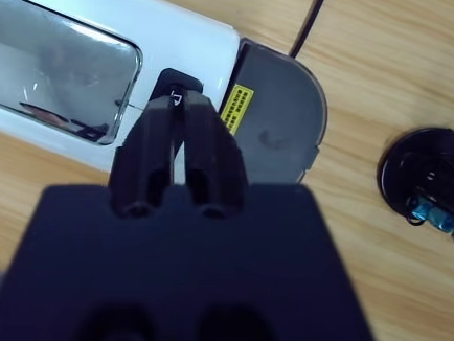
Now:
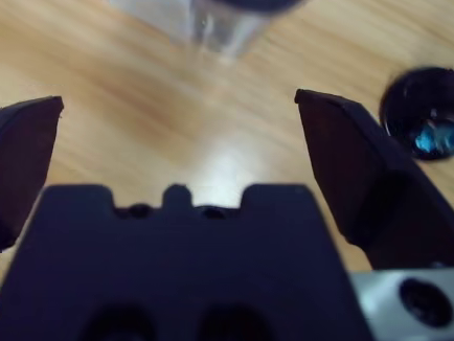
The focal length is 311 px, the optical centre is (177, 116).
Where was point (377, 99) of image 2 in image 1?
[373, 166]
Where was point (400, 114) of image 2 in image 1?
[396, 180]
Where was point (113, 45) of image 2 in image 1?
hidden
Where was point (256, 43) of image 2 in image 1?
hidden
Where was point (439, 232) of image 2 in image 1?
on the gripper
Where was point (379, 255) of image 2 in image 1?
on the gripper
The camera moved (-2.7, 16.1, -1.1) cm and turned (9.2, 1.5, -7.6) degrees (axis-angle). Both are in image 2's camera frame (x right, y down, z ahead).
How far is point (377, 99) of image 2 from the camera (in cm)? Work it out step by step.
In image 1: (373, 166)
Lens distortion: small
Without the rotation = (373, 166) rotated by (-9.2, -1.5, 7.6) degrees = (359, 244)
Disparity in y = 244 − 99 = 145 px
Pixels from centre = 244 − 116 = 128 px
Depth = (focal length × move down − pixels from centre × move ahead) / disparity = (311 × 16.1 − 128 × (-1.1)) / 145 = (5007.1 − (-140.8)) / 145 = 5147.9 / 145 = 35.5 cm
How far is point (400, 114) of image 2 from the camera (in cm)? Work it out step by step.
In image 1: (396, 180)
Lens distortion: small
Without the rotation = (396, 180) rotated by (-9.2, -1.5, 7.6) degrees = (382, 262)
Disparity in y = 262 − 114 = 148 px
Pixels from centre = 262 − 116 = 146 px
Depth = (focal length × move down − pixels from centre × move ahead) / disparity = (311 × 16.1 − 146 × (-1.1)) / 148 = (5007.1 − (-160.6)) / 148 = 5167.7 / 148 = 34.9 cm
